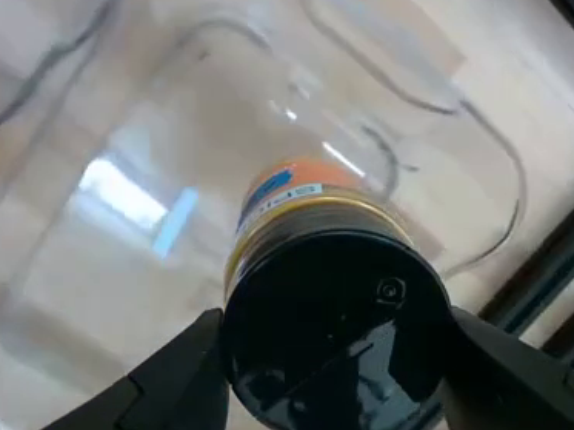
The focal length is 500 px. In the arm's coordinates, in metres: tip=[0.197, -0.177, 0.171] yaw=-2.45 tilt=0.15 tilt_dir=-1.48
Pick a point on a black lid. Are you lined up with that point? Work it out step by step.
Black lid: at (339, 307)
Where the gripper would land: (342, 338)
Error right in the picture ≈ -0.004 m
Error up in the picture ≈ 0.011 m
Picture right, in the arm's axes = (cos(yaw), sin(yaw)) = (cos(-2.45), sin(-2.45)) = (-0.770, -0.638)
Picture up, in the arm's axes = (-sin(yaw), cos(yaw)) = (0.638, -0.770)
Move = error right × picture right + error up × picture up = -0.004 × (-0.770, -0.638) + 0.011 × (0.638, -0.770) = (0.010, -0.006) m
Target = tip + move = (0.197, -0.177) + (0.010, -0.006) = (0.207, -0.183) m
Distance to move = √(0.010² + (-0.006)²) = 0.012 m
Lined up (within 0.02 m)? 0.012 < 0.02, so yes
